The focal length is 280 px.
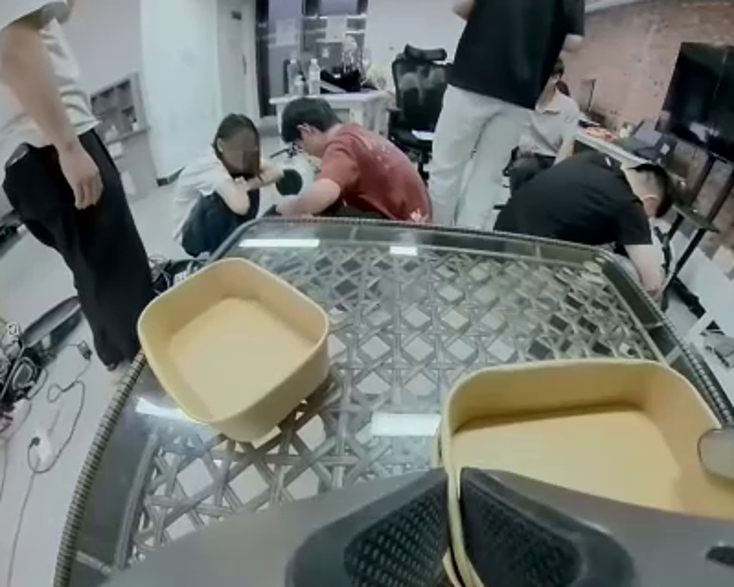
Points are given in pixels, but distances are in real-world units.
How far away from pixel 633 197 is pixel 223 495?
3.827 ft

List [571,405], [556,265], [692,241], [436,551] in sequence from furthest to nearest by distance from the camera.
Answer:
1. [692,241]
2. [556,265]
3. [571,405]
4. [436,551]

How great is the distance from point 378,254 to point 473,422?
272 mm

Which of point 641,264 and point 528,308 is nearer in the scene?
point 528,308

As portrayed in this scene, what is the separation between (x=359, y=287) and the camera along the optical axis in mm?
322

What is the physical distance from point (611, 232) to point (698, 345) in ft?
2.775

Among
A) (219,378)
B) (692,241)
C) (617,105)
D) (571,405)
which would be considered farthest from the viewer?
(617,105)

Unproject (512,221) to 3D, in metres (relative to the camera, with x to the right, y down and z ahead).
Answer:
(0.537, -0.293, 0.956)

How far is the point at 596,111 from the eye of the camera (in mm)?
2258

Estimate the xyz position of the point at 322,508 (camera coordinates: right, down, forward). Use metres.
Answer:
(-0.016, 0.059, 0.066)

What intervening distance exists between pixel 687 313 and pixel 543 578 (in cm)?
226.6

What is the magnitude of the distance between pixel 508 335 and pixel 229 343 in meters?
0.269

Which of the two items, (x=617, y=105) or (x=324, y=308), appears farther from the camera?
(x=617, y=105)

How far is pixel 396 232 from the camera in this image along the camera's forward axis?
0.411 meters

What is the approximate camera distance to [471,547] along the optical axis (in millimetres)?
72

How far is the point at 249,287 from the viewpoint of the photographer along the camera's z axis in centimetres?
28.2

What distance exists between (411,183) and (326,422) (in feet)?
3.240

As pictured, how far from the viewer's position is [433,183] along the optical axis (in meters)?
1.237

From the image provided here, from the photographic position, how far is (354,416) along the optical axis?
20.5cm

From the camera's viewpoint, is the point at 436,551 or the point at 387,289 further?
the point at 387,289

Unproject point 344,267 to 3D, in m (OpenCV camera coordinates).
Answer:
(-0.027, -0.032, 0.353)

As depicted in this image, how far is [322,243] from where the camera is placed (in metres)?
0.398

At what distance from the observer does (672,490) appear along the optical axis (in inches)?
2.84
